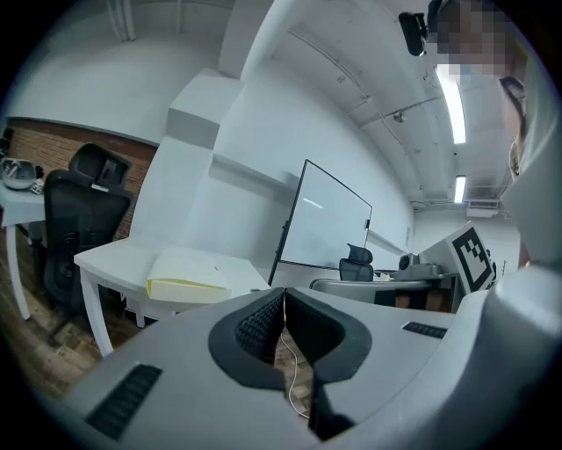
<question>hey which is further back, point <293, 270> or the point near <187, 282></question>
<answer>point <293, 270></answer>
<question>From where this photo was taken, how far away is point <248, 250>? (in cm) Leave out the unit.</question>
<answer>119</answer>
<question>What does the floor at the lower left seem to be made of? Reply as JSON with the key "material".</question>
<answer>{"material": "wood or wood-look planks"}</answer>
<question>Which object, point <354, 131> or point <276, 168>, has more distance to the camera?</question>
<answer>point <354, 131></answer>
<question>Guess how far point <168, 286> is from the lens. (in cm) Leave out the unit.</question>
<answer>27</answer>
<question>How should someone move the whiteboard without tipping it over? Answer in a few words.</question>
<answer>Hold its frame and push slowly.</answer>
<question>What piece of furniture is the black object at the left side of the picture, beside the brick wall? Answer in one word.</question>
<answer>Chair</answer>
